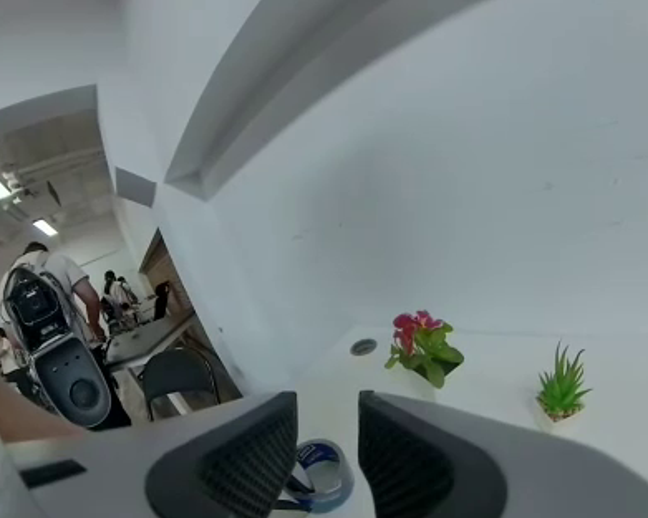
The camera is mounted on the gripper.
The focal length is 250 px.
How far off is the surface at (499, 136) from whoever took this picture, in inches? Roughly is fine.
Around 12 in.
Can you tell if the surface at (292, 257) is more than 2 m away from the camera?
No.
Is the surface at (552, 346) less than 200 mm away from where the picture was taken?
No.
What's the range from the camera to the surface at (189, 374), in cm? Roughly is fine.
It's roughly 86 cm from the lens.
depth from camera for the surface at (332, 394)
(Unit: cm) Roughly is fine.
Somewhere near 45 cm.
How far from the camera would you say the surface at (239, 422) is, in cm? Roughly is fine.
7 cm from the camera.
